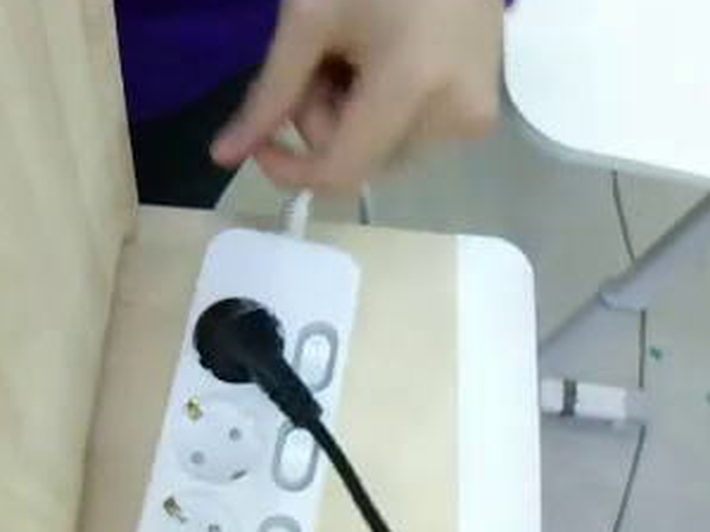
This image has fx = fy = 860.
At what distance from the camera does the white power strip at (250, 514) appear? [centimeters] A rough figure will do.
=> It's roughly 31 cm from the lens.
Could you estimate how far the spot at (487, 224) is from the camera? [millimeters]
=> 1602 mm or so.
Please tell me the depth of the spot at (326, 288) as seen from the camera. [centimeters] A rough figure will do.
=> 37 cm from the camera.
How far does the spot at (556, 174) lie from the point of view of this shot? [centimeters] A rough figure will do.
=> Roughly 168 cm from the viewpoint.
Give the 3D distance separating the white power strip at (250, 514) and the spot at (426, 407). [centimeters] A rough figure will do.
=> 11 cm or so.
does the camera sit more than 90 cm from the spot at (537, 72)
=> no
